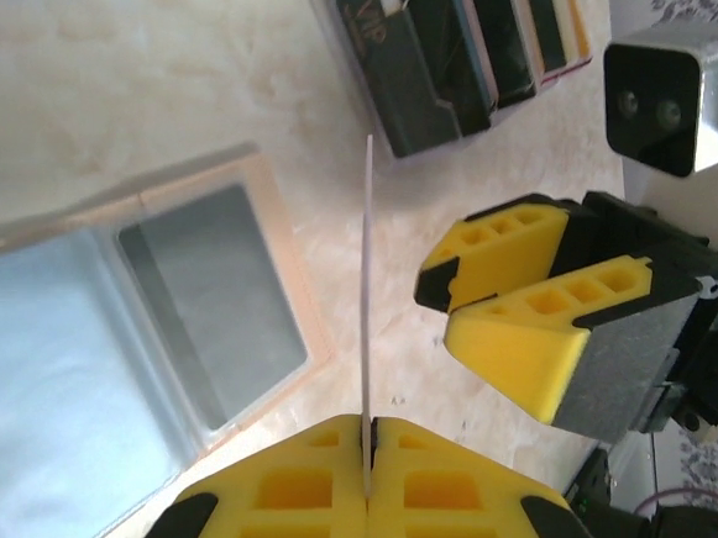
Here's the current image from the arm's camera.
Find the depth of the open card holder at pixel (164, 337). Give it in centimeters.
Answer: Around 17.9 centimeters.
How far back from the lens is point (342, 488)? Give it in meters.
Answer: About 0.066 meters.
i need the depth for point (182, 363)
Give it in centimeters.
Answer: About 18.3 centimeters.
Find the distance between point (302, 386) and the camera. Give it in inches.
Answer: Its depth is about 9.2 inches.
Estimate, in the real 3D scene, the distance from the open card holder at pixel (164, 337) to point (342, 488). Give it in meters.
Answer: About 0.132 meters, straight-line.
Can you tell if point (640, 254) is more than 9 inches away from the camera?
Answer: No.
